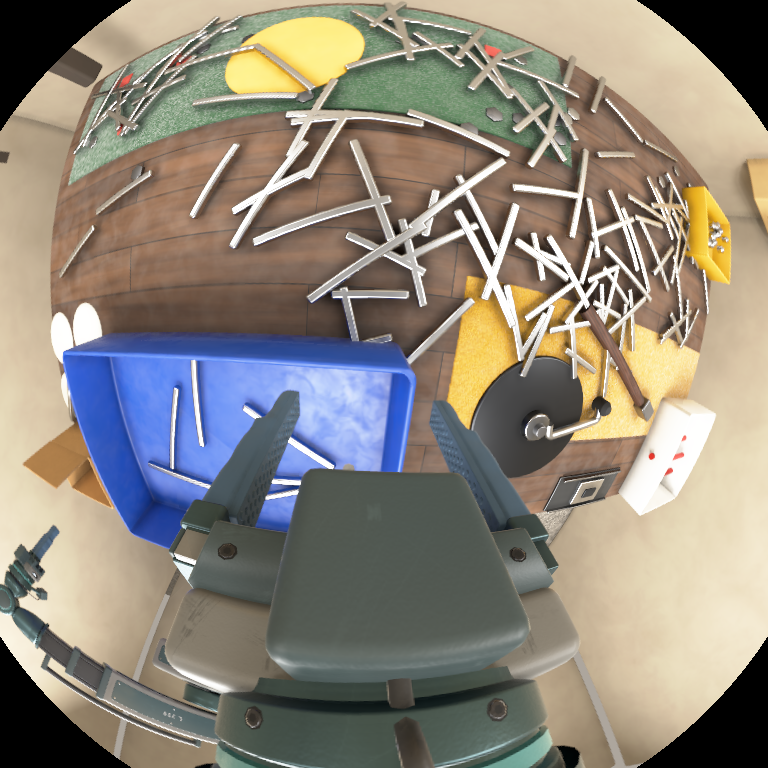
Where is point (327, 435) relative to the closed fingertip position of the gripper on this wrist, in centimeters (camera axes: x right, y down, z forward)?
(-8.8, 7.6, 30.7)

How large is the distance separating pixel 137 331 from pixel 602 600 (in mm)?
2710

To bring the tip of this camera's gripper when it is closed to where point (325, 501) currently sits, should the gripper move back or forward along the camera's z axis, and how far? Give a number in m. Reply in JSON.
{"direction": "back", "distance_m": 0.128}

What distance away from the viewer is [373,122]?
11.37 inches

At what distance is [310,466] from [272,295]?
1.029 feet

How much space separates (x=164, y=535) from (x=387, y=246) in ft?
2.510

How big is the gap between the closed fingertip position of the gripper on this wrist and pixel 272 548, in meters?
0.120

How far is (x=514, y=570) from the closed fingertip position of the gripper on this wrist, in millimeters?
129

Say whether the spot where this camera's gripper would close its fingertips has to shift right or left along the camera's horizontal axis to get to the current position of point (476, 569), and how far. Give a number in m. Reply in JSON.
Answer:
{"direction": "right", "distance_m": 0.023}

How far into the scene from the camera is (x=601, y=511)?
4.629 feet

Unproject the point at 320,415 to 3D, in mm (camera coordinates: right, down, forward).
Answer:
(-108, 53, 460)

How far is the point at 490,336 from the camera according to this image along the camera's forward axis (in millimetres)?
435

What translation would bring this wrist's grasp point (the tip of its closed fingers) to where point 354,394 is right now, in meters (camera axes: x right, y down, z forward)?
(-0.037, 0.002, 0.283)

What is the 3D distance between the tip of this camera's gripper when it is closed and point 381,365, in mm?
139

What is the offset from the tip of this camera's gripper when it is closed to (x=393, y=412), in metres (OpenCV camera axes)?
(0.025, 0.029, 0.254)

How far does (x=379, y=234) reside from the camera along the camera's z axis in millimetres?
372

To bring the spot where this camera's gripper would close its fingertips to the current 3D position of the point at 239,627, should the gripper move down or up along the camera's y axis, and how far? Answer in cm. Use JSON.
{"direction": "down", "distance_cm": 2.8}

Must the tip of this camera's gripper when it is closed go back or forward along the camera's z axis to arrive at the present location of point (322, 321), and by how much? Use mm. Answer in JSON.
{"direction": "forward", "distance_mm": 246}

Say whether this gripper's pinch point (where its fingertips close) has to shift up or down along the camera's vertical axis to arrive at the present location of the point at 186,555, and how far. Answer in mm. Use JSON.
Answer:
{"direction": "down", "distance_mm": 29}

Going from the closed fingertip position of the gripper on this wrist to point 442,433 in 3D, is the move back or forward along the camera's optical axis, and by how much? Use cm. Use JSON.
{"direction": "back", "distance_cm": 2.5}
